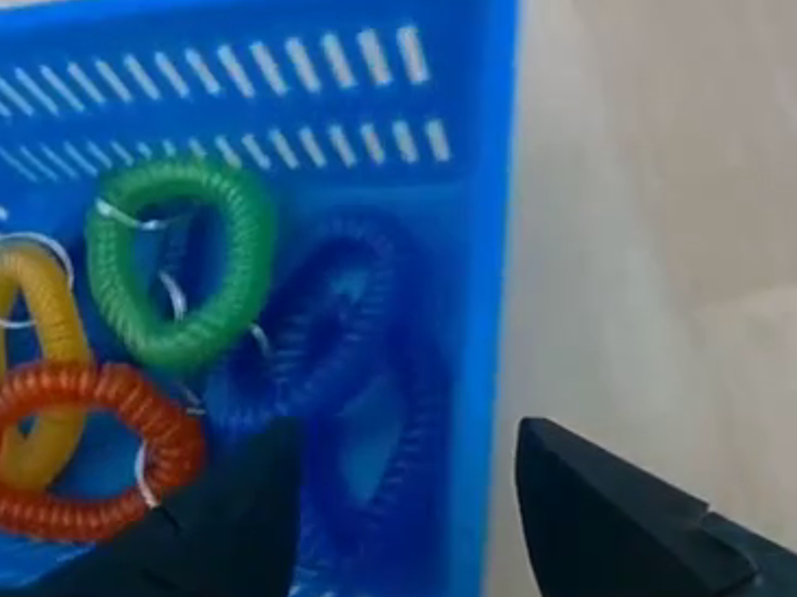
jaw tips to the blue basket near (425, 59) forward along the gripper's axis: 39 mm
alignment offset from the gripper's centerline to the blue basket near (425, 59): right by 5 mm, up by 57 mm
